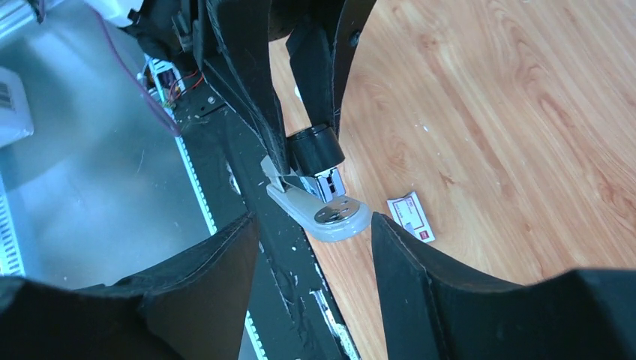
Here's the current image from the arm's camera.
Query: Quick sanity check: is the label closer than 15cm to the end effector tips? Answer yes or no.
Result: No
